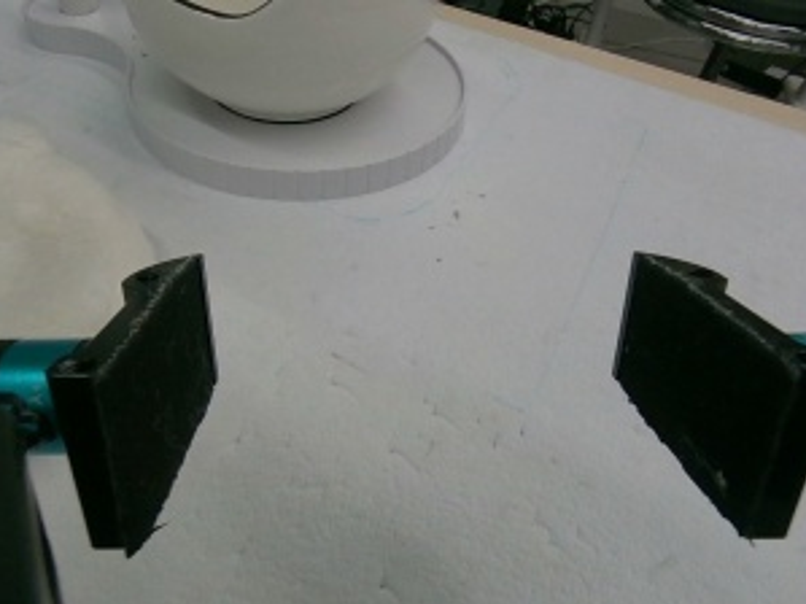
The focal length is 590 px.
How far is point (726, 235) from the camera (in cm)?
25.2
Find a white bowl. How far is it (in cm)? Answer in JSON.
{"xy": [287, 60], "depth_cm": 21.8}
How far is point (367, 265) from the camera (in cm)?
22.6
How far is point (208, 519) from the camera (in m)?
0.158
